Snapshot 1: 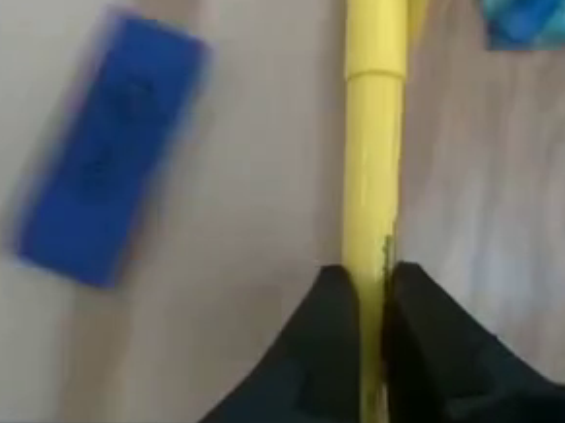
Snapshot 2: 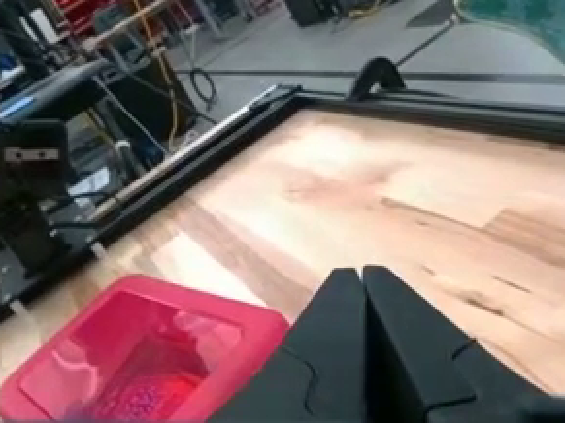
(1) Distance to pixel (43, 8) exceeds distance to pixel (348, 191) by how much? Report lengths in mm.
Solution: 3901 mm.
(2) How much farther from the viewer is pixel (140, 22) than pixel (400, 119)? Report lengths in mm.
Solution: 4099 mm.
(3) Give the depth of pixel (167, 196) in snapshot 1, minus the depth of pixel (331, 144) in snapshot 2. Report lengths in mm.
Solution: -557 mm.
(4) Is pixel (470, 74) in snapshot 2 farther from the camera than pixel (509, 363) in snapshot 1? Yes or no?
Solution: Yes.
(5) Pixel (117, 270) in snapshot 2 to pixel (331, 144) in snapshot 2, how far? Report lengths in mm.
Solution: 265 mm.
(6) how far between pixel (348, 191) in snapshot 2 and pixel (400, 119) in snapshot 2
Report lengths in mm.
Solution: 118 mm.
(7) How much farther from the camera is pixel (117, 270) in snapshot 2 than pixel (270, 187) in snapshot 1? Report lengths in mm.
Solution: 553 mm.
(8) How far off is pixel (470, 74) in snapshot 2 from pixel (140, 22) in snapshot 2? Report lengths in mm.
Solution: 2725 mm.
